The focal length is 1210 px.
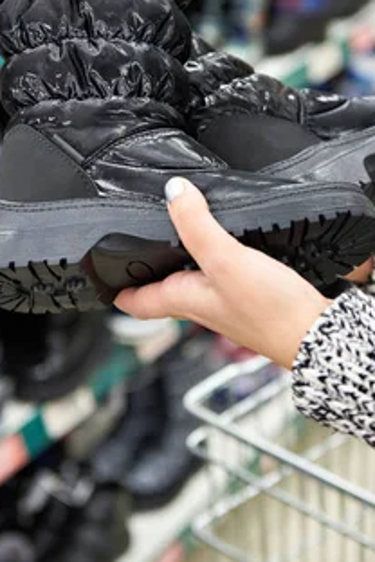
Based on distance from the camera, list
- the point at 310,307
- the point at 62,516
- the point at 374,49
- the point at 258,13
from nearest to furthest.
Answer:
the point at 310,307 → the point at 62,516 → the point at 258,13 → the point at 374,49

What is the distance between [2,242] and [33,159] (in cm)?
9

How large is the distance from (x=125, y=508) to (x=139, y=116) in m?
1.20

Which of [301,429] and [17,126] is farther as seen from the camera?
[301,429]

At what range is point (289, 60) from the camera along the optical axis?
2.61 meters

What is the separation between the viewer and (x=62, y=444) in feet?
7.36

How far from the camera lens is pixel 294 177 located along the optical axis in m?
1.09

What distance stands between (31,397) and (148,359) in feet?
1.12

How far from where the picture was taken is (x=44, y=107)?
107 cm

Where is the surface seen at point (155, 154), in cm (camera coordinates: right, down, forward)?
(-3, -11, 105)

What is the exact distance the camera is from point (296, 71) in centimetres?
259

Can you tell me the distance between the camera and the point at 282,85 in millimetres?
1223

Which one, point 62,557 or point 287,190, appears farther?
point 62,557

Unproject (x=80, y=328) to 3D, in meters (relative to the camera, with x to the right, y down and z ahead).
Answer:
(-0.18, 0.08, 2.06)

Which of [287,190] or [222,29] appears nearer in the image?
[287,190]

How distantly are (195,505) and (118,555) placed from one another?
10.3 inches

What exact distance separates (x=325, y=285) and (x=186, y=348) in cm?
137

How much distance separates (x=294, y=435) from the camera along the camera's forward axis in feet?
6.64

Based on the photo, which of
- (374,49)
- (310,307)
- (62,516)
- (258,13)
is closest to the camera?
(310,307)

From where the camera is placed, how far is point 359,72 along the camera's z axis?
289 cm

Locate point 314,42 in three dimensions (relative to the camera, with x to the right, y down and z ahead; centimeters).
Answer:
(28, -53, 269)

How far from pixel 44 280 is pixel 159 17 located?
0.84ft

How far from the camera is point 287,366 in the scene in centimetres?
94
